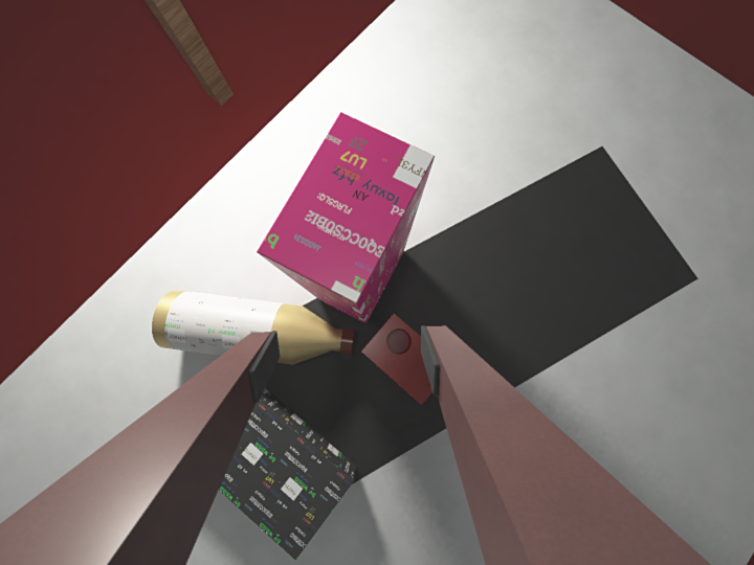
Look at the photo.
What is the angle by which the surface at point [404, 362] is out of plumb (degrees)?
~90°
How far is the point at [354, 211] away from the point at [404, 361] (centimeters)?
~22.6 cm
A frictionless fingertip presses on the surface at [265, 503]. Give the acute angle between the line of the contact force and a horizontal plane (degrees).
~90°
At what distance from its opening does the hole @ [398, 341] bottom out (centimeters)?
~3.2 cm
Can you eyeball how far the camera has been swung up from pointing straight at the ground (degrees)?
~10°
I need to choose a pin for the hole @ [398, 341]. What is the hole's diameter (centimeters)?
~2.9 cm
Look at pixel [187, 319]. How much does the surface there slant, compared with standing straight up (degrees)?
~87°
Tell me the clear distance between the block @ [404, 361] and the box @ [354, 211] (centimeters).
~1.8 cm
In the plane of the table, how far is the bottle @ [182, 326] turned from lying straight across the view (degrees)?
~7°
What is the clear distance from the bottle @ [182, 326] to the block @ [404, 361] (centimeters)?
~1.1 cm
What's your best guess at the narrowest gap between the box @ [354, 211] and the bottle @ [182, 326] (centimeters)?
~1.3 cm
